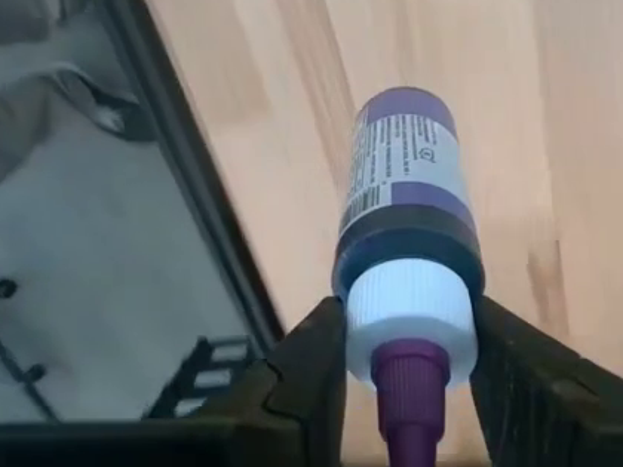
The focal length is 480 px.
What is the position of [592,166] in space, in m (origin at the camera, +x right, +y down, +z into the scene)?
(0.145, -0.035, 0.235)

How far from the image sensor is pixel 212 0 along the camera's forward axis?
0.252 meters

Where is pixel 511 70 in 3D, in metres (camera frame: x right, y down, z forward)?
(0.096, -0.079, 0.226)

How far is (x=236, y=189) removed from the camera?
30.2cm

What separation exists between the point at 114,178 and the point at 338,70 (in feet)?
0.571

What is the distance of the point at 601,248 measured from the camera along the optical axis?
0.253 m

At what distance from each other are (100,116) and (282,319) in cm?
17.5

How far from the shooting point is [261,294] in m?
0.336

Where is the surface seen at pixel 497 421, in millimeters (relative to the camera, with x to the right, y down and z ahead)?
(33, 33, 82)

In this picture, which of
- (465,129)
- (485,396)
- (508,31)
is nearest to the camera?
(485,396)

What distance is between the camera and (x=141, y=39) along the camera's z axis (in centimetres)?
26.7

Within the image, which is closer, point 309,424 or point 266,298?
point 309,424

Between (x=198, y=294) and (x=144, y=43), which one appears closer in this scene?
(x=144, y=43)

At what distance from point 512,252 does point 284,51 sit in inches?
6.61

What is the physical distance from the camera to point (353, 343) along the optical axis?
0.089 m

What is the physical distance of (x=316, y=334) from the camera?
8.2cm

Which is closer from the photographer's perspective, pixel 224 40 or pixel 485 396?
pixel 485 396

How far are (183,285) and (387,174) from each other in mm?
261

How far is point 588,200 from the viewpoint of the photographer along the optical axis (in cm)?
24.4

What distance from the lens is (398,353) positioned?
0.278ft

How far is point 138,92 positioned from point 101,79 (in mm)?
27

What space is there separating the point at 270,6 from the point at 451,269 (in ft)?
0.643

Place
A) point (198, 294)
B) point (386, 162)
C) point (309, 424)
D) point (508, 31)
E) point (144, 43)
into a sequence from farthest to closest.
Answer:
point (198, 294)
point (144, 43)
point (508, 31)
point (386, 162)
point (309, 424)
